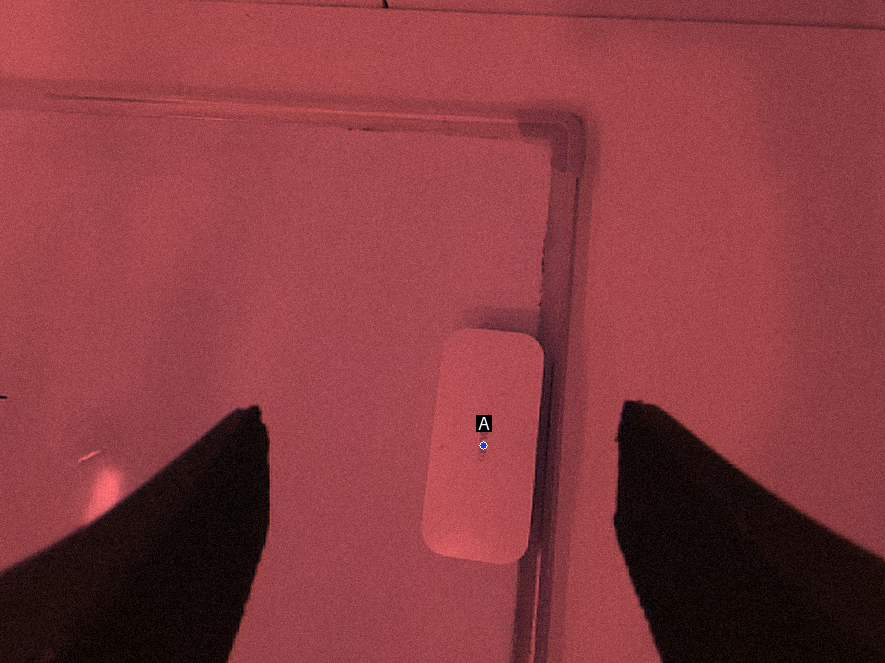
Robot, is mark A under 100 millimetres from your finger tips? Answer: No
